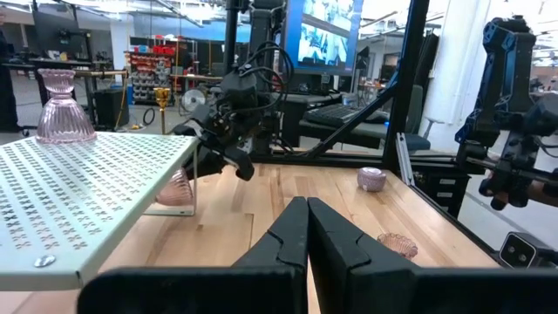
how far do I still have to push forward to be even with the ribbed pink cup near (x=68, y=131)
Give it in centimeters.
21.7 cm

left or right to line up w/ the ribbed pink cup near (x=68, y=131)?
Left

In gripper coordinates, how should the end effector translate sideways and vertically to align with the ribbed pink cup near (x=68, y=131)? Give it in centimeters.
25.7 cm left and 2.4 cm down

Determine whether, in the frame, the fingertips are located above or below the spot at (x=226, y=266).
Above

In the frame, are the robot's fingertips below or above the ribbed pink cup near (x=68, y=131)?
Below

